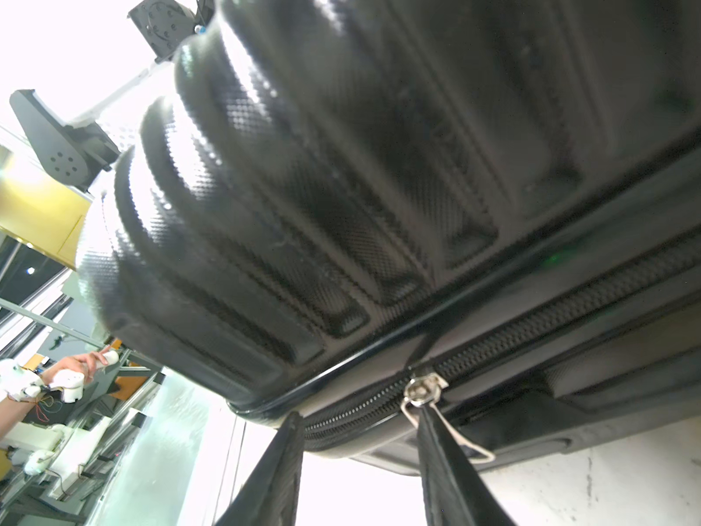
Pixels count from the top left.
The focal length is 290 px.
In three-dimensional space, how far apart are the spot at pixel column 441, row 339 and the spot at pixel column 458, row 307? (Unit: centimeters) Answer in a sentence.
The distance of the spot at pixel column 441, row 339 from the spot at pixel column 458, row 307 is about 1.2 cm.
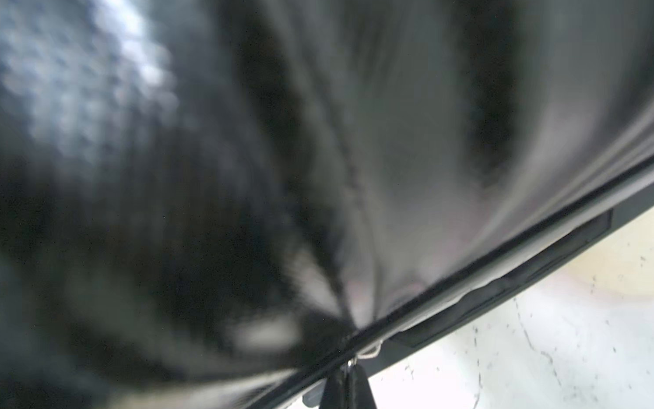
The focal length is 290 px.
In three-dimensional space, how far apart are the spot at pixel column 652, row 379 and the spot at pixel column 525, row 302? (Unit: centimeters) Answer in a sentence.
The distance of the spot at pixel column 652, row 379 from the spot at pixel column 525, row 302 is about 7.8 cm.
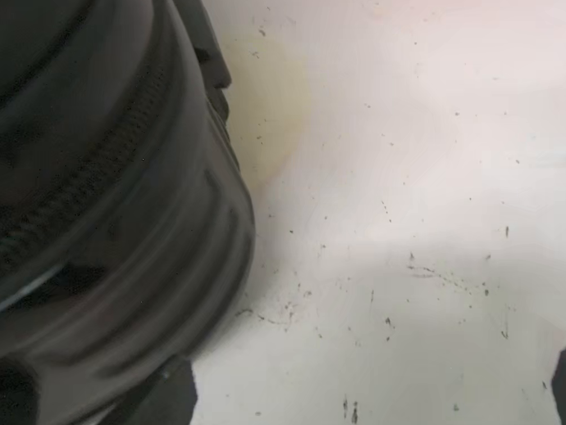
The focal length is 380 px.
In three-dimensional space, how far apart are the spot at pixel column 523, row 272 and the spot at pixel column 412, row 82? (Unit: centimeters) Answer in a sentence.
The distance of the spot at pixel column 523, row 272 from the spot at pixel column 412, row 82 is about 12.8 cm.
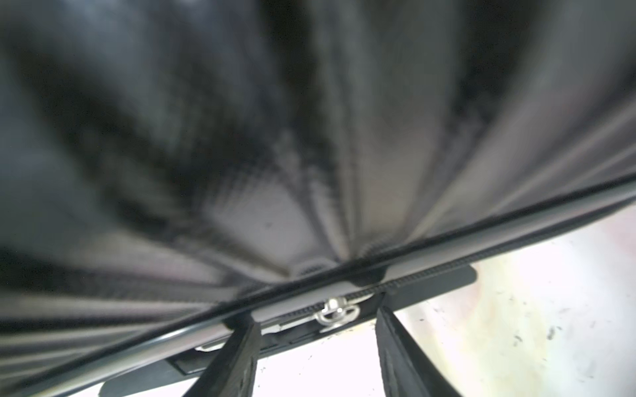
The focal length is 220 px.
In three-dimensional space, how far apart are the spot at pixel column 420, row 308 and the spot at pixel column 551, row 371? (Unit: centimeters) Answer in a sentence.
The distance of the spot at pixel column 420, row 308 from the spot at pixel column 551, row 371 is about 8.4 cm.
